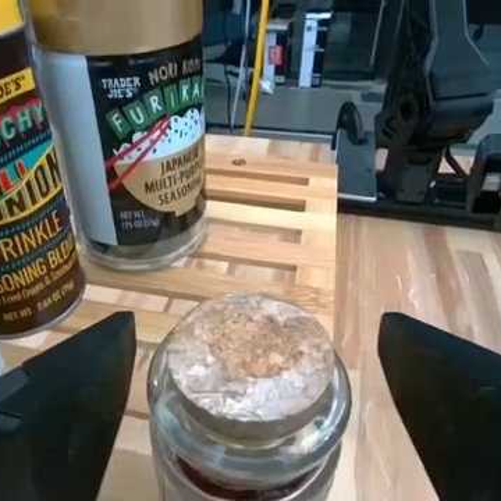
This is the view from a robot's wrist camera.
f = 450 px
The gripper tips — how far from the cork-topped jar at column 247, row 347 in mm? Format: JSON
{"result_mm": 25}
